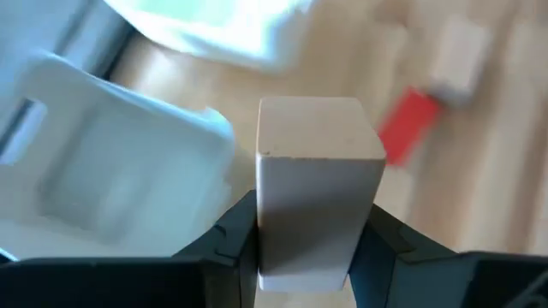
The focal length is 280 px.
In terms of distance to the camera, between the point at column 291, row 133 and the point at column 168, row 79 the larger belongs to the point at column 168, row 79.
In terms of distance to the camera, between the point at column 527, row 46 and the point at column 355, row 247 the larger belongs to the point at column 527, row 46.
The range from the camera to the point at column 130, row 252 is 24.9 cm.
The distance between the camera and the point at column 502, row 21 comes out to 25.3 cm.
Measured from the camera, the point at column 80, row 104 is 26.8 cm away.
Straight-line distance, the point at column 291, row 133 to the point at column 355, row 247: 4.0 cm.
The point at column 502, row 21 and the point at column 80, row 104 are 40.6 cm apart.
